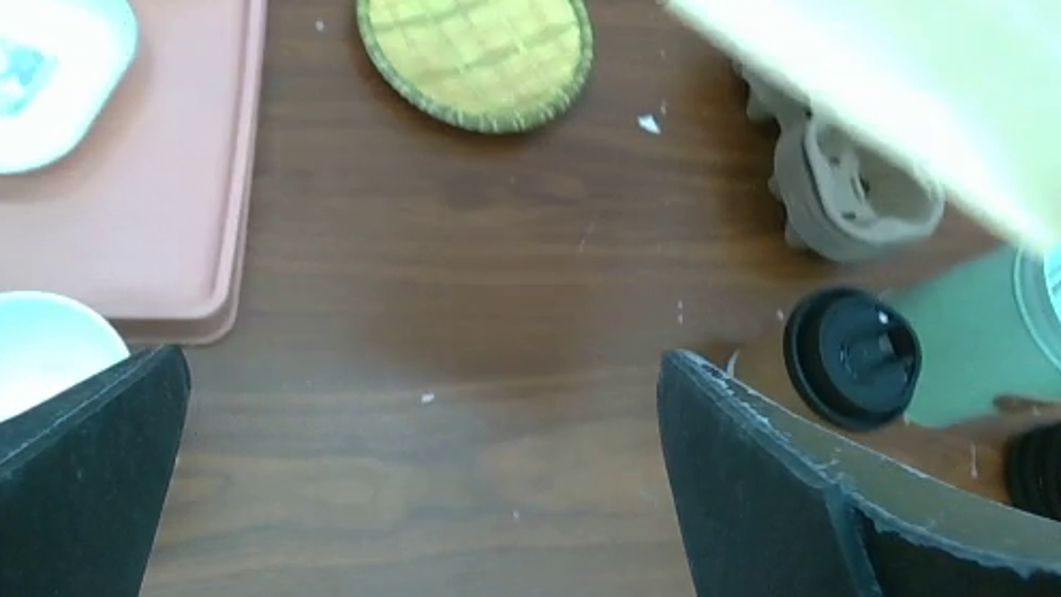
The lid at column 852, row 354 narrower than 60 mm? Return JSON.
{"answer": false}

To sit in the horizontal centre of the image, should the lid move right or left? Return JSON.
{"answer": "left"}

